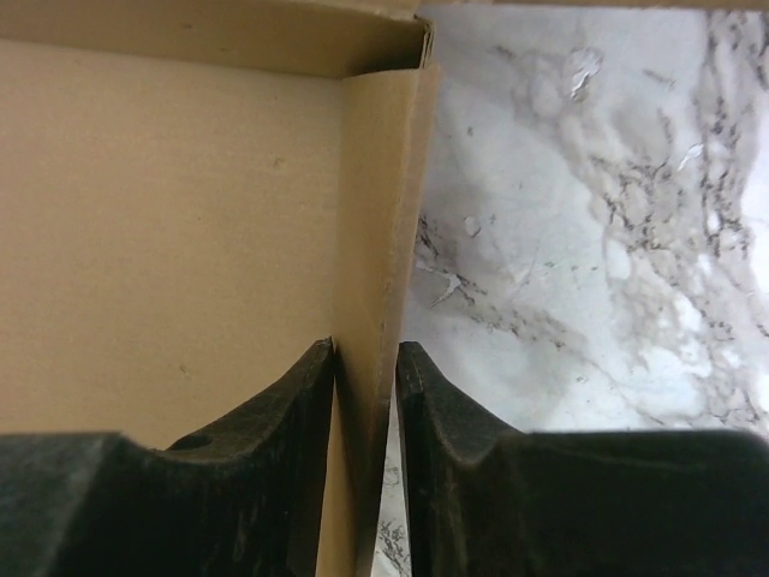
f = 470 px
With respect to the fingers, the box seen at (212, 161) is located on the left.
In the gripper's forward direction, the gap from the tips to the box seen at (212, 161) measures 4 cm.
